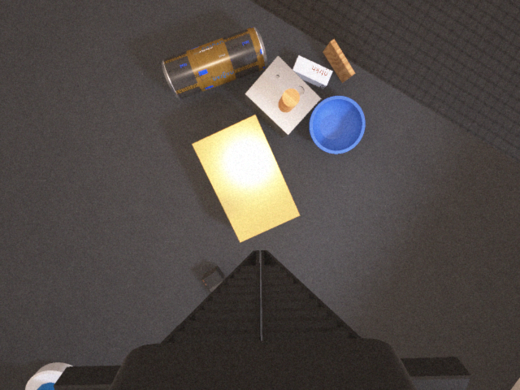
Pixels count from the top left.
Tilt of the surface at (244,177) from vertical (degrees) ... 90
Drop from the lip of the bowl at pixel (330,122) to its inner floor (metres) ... 0.025
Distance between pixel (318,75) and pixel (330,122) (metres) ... 0.070
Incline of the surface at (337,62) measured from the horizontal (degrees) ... 89
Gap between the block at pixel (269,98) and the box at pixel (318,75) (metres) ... 0.013
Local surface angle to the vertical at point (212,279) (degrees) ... 89
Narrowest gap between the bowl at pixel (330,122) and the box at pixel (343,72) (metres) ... 0.025
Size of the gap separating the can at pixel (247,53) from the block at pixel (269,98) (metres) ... 0.007
